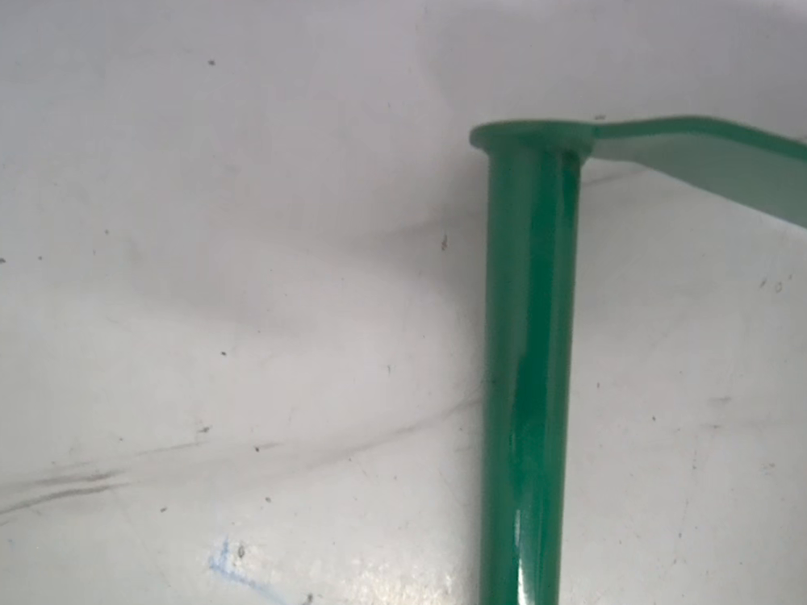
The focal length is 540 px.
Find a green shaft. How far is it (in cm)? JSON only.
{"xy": [537, 176], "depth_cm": 13.0}
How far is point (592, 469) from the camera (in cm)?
16.0
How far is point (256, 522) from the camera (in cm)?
15.1
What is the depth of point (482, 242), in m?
0.14
